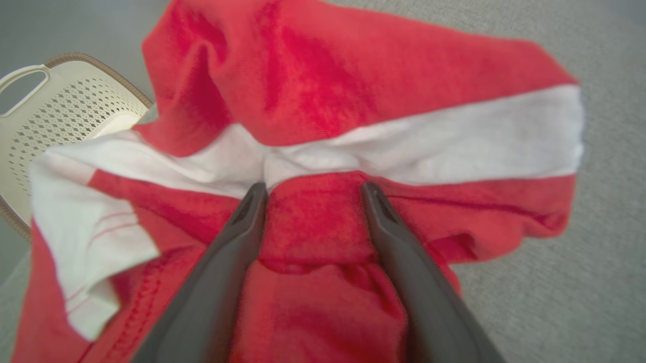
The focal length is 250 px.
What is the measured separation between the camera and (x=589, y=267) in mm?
82

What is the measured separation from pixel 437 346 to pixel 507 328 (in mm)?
46

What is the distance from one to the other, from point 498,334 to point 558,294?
26 millimetres

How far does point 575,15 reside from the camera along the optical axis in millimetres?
127

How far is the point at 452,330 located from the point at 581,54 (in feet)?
0.496

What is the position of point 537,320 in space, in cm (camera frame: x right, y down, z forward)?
(7.1, 4.8, 7.8)

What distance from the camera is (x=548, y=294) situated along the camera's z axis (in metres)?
0.080

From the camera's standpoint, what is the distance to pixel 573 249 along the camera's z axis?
0.277ft

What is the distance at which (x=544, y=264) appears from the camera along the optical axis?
0.083 meters

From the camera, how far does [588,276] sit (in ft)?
0.268

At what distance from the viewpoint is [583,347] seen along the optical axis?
7.5 centimetres

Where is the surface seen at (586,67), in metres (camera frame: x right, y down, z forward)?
(0.128, -0.053, 0.112)

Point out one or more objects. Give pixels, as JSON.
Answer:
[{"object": "basket", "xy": [65, 116]}]

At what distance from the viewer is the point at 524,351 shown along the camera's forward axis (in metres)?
0.075
